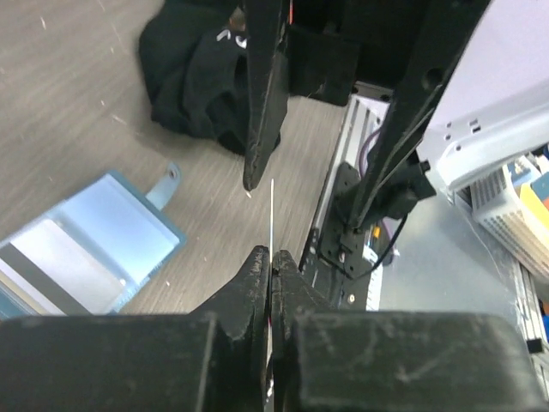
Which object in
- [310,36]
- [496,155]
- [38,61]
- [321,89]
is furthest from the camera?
[496,155]

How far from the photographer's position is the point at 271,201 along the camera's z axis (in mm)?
484

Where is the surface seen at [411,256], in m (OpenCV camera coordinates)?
(0.226, 0.083, 0.612)

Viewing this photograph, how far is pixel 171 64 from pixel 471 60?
1.687 feet

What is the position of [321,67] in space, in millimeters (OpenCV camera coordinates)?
(27, -80, 215)

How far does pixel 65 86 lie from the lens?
1.263 feet

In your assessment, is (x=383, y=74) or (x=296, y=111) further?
(x=296, y=111)

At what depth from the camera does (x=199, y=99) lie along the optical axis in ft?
1.388

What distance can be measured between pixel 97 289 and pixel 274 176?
276 millimetres

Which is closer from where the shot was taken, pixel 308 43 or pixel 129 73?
pixel 308 43

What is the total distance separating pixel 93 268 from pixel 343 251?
31.3 centimetres

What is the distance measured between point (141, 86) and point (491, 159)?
415 millimetres

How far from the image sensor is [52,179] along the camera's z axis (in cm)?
33.4

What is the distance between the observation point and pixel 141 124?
1.375 feet

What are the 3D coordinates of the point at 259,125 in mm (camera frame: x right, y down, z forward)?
(-8, -42, 194)

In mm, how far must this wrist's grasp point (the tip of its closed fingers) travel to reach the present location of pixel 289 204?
353

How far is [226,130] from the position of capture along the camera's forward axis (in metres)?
0.441

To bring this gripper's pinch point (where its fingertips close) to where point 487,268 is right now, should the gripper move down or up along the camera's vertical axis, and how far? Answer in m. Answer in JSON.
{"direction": "down", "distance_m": 0.109}

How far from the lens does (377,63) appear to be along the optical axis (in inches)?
7.97

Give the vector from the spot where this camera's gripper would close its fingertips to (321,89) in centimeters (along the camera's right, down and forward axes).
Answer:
(3.1, -9.1, 8.0)

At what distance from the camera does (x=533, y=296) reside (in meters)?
0.816

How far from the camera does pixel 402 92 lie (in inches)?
6.73

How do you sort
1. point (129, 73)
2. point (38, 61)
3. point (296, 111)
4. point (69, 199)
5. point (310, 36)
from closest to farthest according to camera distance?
point (310, 36) < point (69, 199) < point (38, 61) < point (129, 73) < point (296, 111)

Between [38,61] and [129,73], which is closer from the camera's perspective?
[38,61]

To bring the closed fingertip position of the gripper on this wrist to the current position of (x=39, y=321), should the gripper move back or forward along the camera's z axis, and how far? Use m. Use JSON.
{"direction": "back", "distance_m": 0.116}

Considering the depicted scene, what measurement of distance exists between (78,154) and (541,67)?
709 mm

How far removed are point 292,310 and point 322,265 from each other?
0.408 metres
